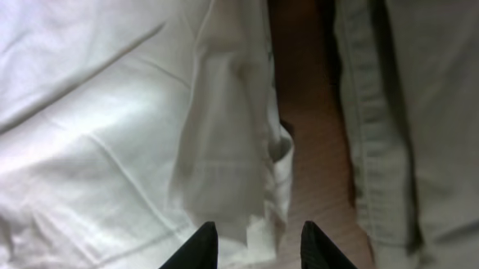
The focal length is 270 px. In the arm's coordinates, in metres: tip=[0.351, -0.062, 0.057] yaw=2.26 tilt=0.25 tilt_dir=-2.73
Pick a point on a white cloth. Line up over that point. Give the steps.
White cloth: at (146, 144)
Going straight down, the gripper lands at: (253, 191)
Offset right in the image ≈ -0.063 m
Offset up in the image ≈ 0.023 m
Image right, in the arm's axes = (cos(yaw), sin(yaw)) = (cos(2.26), sin(2.26)) = (-0.636, 0.772)
Image up, in the arm's axes = (-sin(yaw), cos(yaw)) = (-0.772, -0.636)
Move = offset right × image right + offset up × image up = -0.063 × (-0.636, 0.772) + 0.023 × (-0.772, -0.636) = (0.022, -0.063) m
Target = tip + move = (0.351, -0.062) + (0.022, -0.063) = (0.373, -0.125) m
Distance to move = √(0.022² + (-0.063)²) = 0.067 m
Lined up to begin with (within 0.02 m)? 0.067 ≥ 0.02, so no
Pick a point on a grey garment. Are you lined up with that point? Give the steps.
Grey garment: at (370, 89)
Going straight down, the gripper lands at: (253, 191)
Offset right in the image ≈ 0.057 m
Offset up in the image ≈ 0.054 m
Image right, in the arm's axes = (cos(yaw), sin(yaw)) = (cos(2.26), sin(2.26)) = (-0.636, 0.772)
Image up, in the arm's axes = (-sin(yaw), cos(yaw)) = (-0.772, -0.636)
Move = offset right × image right + offset up × image up = 0.057 × (-0.636, 0.772) + 0.054 × (-0.772, -0.636) = (-0.078, 0.010) m
Target = tip + move = (0.351, -0.062) + (-0.078, 0.010) = (0.273, -0.052) m
Distance to move = √((-0.078)² + 0.010²) = 0.079 m
Lined up (within 0.02 m)? 0.079 ≥ 0.02, so no
